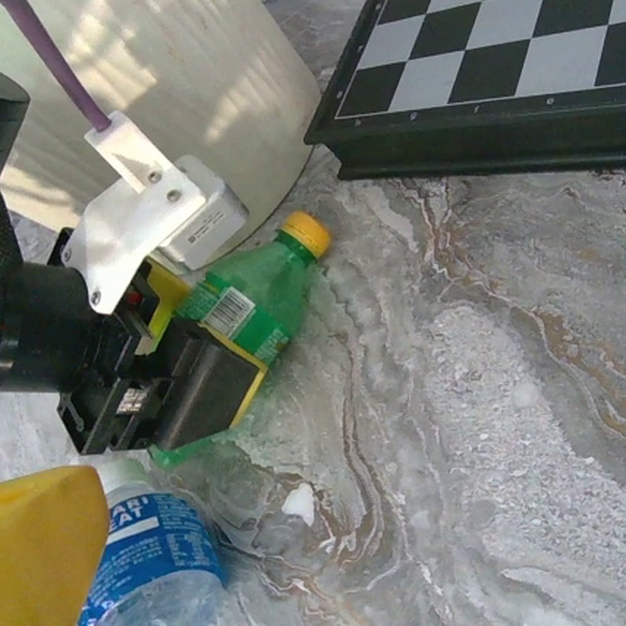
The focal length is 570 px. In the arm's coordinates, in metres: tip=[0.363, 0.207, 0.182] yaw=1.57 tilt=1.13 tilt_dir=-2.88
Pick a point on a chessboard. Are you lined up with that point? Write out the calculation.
Chessboard: pixel (601, 25)
Going straight down, the gripper lands at: (606, 591)
Offset right in the picture ≈ 0.065 m
Offset up in the picture ≈ 0.240 m
Picture right, in the arm's axes = (cos(yaw), sin(yaw)) = (cos(1.57), sin(1.57)) = (0.001, 1.000)
Picture up, in the arm's axes = (-sin(yaw), cos(yaw)) = (-1.000, 0.001)
Move = offset right · picture right + offset up · picture up = 0.065 · (0.001, 1.000) + 0.240 · (-1.000, 0.001) = (-0.240, 0.065) m
Goal = tip + move = (0.363, 0.207) + (-0.240, 0.065) = (0.123, 0.272) m
Length of the move = √((-0.240)² + 0.065²) = 0.249 m
Lined up (within 0.02 m)? 0.249 ≥ 0.02, so no
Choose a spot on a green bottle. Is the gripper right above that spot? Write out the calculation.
Green bottle: pixel (247, 307)
Going straight down, the gripper lands at: (606, 591)
Offset right in the picture ≈ -0.144 m
Offset up in the picture ≈ 0.140 m
Picture right, in the arm's axes = (cos(yaw), sin(yaw)) = (cos(1.57), sin(1.57)) = (0.001, 1.000)
Picture up, in the arm's axes = (-sin(yaw), cos(yaw)) = (-1.000, 0.001)
Move = offset right · picture right + offset up · picture up = -0.144 · (0.001, 1.000) + 0.140 · (-1.000, 0.001) = (-0.140, -0.144) m
Goal = tip + move = (0.363, 0.207) + (-0.140, -0.144) = (0.223, 0.063) m
Length of the move = √((-0.140)² + (-0.144)²) = 0.201 m
Lined up (within 0.02 m)? 0.201 ≥ 0.02, so no
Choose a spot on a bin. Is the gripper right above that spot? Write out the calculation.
Bin: pixel (161, 54)
Going straight down, the gripper lands at: (606, 591)
Offset right in the picture ≈ -0.148 m
Offset up in the picture ≈ 0.258 m
Picture right, in the arm's axes = (cos(yaw), sin(yaw)) = (cos(1.57), sin(1.57)) = (0.001, 1.000)
Picture up, in the arm's axes = (-sin(yaw), cos(yaw)) = (-1.000, 0.001)
Move = offset right · picture right + offset up · picture up = -0.148 · (0.001, 1.000) + 0.258 · (-1.000, 0.001) = (-0.258, -0.148) m
Goal = tip + move = (0.363, 0.207) + (-0.258, -0.148) = (0.105, 0.059) m
Length of the move = √((-0.258)² + (-0.148)²) = 0.297 m
Lined up (within 0.02 m)? 0.297 ≥ 0.02, so no
